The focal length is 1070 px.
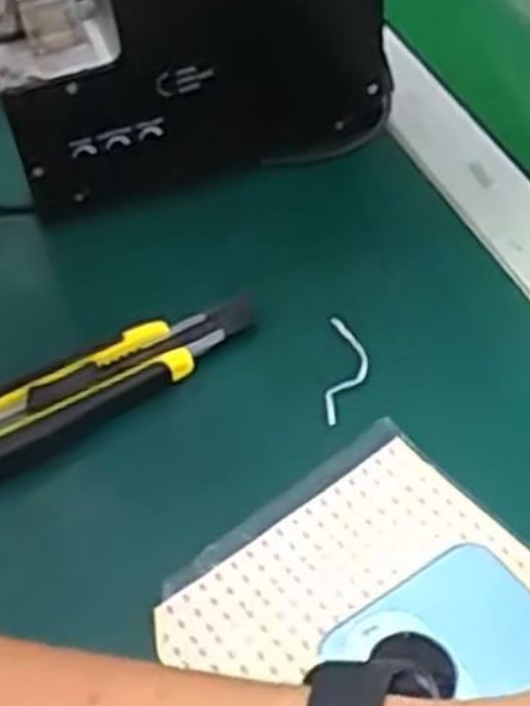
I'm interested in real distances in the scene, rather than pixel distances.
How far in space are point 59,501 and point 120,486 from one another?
0.02 metres

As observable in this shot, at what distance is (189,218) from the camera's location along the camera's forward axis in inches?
20.97

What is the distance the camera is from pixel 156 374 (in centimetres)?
44.6

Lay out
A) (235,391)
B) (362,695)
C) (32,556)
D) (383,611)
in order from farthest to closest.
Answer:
(235,391) → (32,556) → (383,611) → (362,695)

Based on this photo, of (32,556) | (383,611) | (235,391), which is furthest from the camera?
(235,391)

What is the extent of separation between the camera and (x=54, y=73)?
469 mm

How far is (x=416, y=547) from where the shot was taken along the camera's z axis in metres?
0.39

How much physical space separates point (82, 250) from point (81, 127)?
0.07 metres

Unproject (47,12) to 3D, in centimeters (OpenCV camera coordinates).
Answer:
(-10.0, -15.7, 49.2)

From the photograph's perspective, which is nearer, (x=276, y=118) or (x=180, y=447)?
(x=180, y=447)

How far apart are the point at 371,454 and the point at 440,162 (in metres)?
0.18

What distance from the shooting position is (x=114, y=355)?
1.485 feet

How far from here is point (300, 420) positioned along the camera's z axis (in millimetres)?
431

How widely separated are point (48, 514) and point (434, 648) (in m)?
0.16

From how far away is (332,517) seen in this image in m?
0.40

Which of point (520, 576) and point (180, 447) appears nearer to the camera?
point (520, 576)

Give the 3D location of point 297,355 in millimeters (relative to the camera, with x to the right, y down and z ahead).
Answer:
(14, 1, 453)

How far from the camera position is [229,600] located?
38.4 centimetres

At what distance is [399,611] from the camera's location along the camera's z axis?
14.27 inches

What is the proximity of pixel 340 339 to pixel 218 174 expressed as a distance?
123 millimetres

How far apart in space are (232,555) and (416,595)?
6.9 centimetres

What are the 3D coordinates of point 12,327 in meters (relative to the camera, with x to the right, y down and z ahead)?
(-0.124, -0.013, 0.534)
